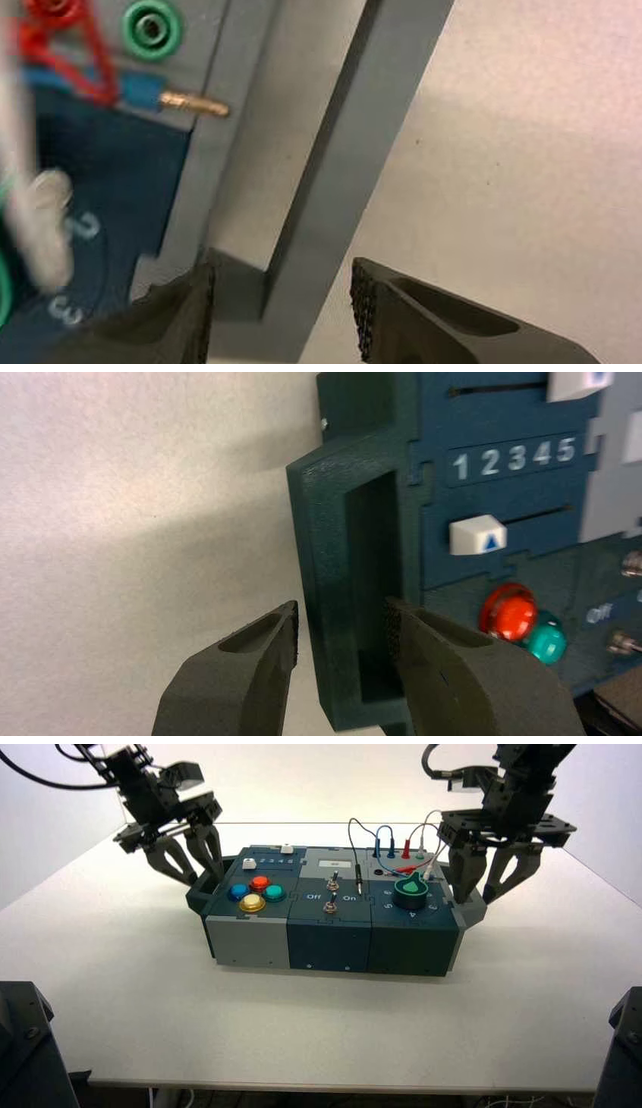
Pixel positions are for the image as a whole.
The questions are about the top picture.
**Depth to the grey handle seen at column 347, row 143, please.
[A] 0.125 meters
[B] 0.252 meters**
A

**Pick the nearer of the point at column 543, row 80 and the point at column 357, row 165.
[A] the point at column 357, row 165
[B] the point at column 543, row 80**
A

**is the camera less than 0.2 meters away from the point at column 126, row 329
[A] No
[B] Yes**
B

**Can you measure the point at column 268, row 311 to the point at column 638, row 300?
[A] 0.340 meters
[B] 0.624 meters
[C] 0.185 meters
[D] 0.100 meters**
C

